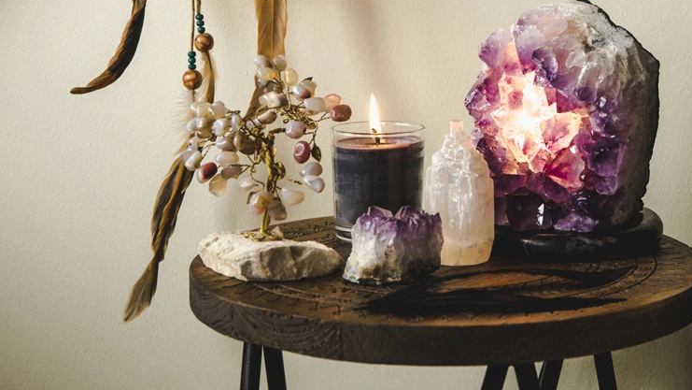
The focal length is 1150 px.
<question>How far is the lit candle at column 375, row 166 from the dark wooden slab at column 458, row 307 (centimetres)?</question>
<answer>Just about 16 cm.</answer>
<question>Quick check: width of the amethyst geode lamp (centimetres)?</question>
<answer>I'd estimate 14 cm.</answer>
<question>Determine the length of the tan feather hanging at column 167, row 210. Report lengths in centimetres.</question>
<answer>I'd guess 25 cm.</answer>
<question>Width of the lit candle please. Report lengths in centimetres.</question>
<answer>That'd be about 8 cm.</answer>
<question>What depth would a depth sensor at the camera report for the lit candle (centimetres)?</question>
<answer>91 cm, roughly.</answer>
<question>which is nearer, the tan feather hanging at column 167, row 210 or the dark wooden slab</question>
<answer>The dark wooden slab is closer.</answer>
